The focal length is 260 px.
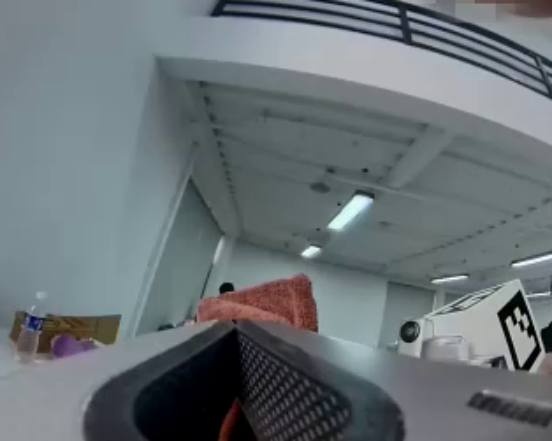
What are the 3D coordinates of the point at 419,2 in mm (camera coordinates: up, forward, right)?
(2059, 2001, 1495)

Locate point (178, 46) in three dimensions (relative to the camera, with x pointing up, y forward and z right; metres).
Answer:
(1.121, 1.411, -0.601)

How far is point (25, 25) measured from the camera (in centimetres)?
51.5

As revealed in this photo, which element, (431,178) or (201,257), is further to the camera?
(201,257)

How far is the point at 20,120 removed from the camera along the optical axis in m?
0.646

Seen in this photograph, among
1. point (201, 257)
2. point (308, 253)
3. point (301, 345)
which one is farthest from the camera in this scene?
point (308, 253)

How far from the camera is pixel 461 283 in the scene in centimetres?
515.2

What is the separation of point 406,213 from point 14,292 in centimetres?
382.9

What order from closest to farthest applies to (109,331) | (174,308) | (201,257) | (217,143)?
(109,331), (217,143), (174,308), (201,257)

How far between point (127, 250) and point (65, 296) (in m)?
0.604

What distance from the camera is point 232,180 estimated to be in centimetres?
357.2

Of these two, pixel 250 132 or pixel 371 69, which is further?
pixel 250 132

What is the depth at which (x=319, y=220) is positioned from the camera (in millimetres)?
4180

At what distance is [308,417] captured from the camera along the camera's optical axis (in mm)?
69

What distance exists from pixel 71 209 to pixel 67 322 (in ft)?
1.845

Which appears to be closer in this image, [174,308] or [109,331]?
[109,331]

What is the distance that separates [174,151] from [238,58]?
102.4cm

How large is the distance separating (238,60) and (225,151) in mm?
1609

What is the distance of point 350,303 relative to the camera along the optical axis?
522.9cm

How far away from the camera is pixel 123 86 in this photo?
46.75 inches

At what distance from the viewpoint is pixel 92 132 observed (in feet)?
3.481

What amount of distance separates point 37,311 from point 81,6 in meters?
1.194

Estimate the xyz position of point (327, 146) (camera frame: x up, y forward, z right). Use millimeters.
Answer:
(689, 2456, 500)
